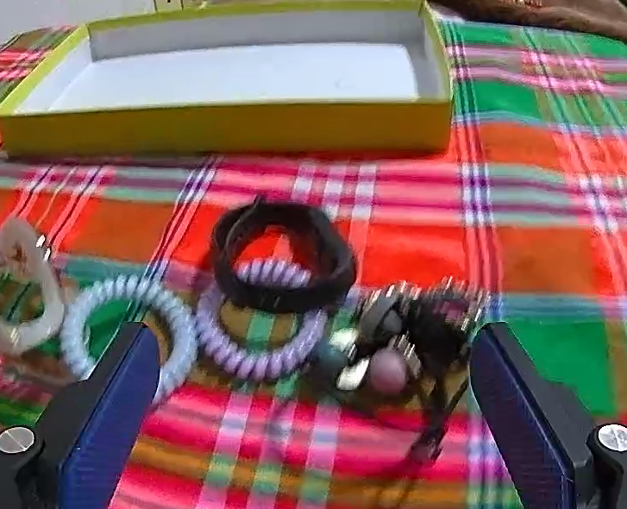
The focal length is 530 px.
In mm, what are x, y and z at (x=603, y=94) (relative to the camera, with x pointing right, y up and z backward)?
(199, 105, -313)

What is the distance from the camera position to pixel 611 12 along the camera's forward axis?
1.675 feet

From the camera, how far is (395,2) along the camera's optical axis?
0.36 metres

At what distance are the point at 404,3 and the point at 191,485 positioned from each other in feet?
1.12

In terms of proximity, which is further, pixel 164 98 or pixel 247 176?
pixel 164 98

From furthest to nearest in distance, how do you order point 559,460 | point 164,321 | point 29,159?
point 29,159 > point 164,321 > point 559,460

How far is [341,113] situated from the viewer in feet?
0.87

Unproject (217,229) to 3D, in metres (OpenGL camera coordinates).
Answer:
(-0.039, 0.010, -0.216)

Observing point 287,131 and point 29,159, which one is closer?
point 287,131

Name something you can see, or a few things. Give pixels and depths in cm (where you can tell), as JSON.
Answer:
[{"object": "pale blue spiral hair tie", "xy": [134, 320]}, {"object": "shallow yellow-green box", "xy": [228, 124], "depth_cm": 27.2}, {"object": "plaid cloth", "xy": [616, 238], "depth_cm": 22.0}, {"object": "black band", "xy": [284, 261]}, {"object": "lilac spiral hair tie", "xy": [257, 336]}]

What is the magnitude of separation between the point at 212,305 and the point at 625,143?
248mm

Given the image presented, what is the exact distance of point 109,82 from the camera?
0.36m

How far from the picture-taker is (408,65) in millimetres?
345

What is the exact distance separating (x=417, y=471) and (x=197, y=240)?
5.52 inches

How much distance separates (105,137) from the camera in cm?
28.4

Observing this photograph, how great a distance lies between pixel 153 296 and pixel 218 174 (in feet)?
0.30

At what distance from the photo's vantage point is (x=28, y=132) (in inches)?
11.25

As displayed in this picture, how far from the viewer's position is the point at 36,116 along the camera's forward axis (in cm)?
27.7
